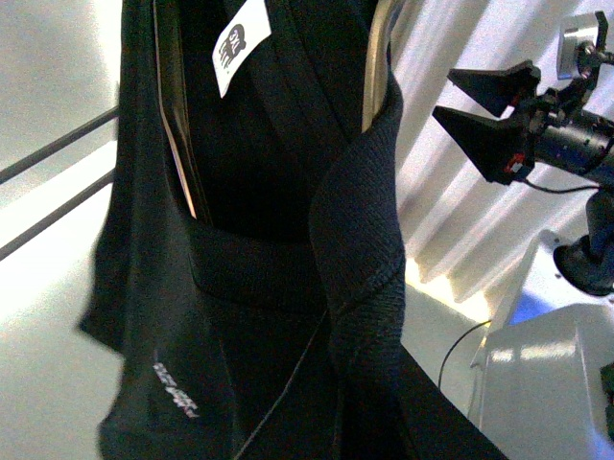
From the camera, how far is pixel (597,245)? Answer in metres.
Estimated at 0.449 metres.

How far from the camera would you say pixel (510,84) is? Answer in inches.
Its depth is about 16.6 inches.

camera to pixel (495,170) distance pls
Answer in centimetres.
I'd say 37.0 centimetres.

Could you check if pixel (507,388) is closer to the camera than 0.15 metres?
Nope.

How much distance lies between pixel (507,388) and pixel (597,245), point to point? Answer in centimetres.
24.8 centimetres

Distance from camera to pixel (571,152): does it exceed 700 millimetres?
Nope.

